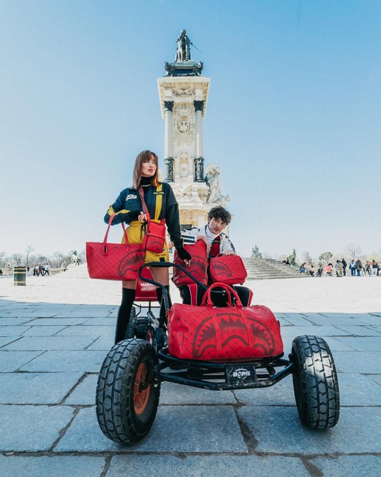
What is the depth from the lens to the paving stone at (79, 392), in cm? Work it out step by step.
Opposite edges: (64, 402), (95, 402)
True size across the line of sight ≈ 21.7 cm
Apparent size = 95 − 64 = 31 px
Focal length ≈ 320 px
Depth = focal length × true size ÷ apparent size = 320 × 21.7 ÷ 31 = 224.0 cm
